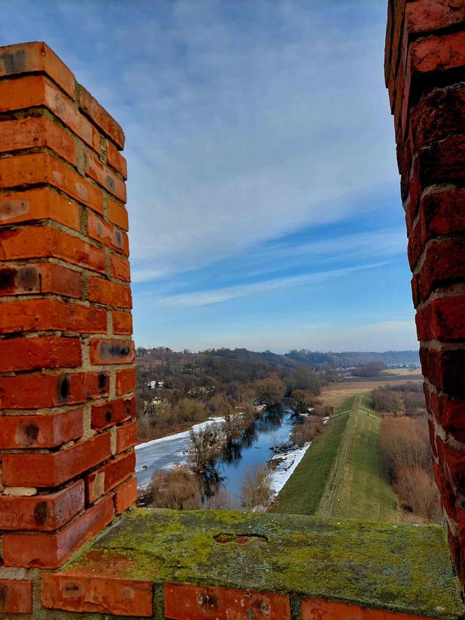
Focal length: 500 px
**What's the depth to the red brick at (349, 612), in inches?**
About 36.5 inches.

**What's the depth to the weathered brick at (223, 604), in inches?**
About 36.9 inches.

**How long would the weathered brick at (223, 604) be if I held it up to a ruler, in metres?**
Approximately 0.236 metres.

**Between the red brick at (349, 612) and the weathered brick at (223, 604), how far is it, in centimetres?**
I'd say 23.6 centimetres.

